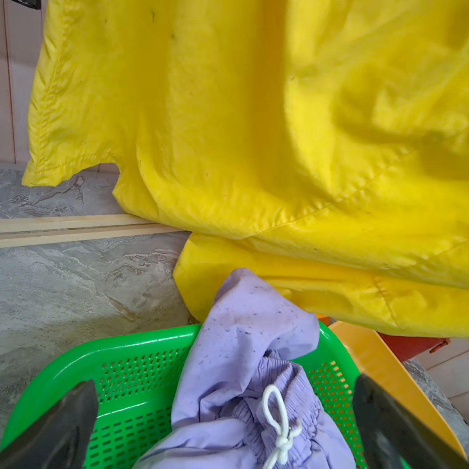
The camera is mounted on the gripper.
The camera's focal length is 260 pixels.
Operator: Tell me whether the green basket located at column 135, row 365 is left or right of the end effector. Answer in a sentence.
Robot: Horizontally, the green basket located at column 135, row 365 is offset from the gripper to the left.
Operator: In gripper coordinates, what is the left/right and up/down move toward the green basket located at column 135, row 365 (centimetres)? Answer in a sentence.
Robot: To center the green basket located at column 135, row 365 on the tool axis, the gripper moves 8.8 cm to the left and 13.3 cm down.
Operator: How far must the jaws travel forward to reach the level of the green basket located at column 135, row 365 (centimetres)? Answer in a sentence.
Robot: Projected onto the approach axis, the distance from the fingertips to the green basket located at column 135, row 365 comes to 11.8 cm.
